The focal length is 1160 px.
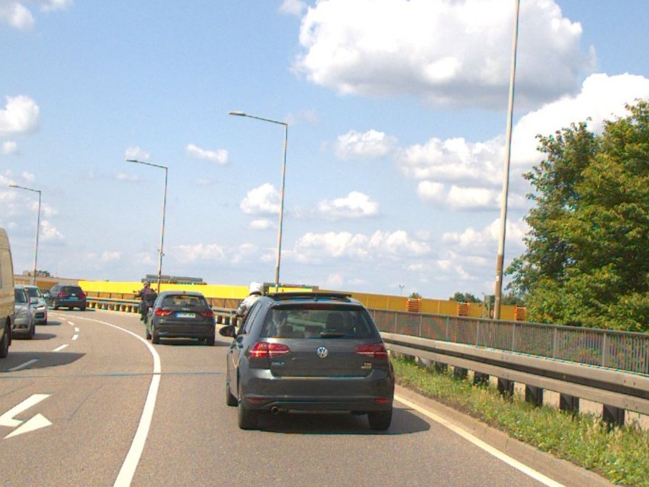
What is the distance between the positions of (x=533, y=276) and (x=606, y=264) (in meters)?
2.12

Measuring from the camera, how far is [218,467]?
33.2 feet

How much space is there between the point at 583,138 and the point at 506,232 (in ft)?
8.86

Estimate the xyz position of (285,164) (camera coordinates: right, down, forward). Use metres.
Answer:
(-1.72, -3.34, 51.62)

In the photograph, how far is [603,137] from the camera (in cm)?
2502

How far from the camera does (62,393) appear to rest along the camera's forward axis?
16.7 metres

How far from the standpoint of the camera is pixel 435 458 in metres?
11.0

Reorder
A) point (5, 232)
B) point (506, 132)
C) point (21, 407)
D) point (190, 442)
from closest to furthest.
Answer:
point (190, 442)
point (21, 407)
point (5, 232)
point (506, 132)

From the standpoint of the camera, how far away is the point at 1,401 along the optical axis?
15.3 m

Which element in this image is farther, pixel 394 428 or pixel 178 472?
pixel 394 428

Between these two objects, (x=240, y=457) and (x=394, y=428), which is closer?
(x=240, y=457)

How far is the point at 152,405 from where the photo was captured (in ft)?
50.0

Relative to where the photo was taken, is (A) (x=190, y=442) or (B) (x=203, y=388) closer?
(A) (x=190, y=442)

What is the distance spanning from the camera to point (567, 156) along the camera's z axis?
27.7 metres

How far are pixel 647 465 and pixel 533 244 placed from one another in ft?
59.2

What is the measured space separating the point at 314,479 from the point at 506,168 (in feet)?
59.7

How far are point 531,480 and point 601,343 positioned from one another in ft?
34.4

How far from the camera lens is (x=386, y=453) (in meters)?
11.2

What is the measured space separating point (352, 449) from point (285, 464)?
1211 mm

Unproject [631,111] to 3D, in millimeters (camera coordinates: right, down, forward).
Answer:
(6363, -2599, 24455)

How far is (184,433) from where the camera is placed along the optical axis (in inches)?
485

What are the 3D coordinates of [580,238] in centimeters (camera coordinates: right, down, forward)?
(533, -9, 2442)

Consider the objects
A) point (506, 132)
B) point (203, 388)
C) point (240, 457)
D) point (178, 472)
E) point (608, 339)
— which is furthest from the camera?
point (506, 132)
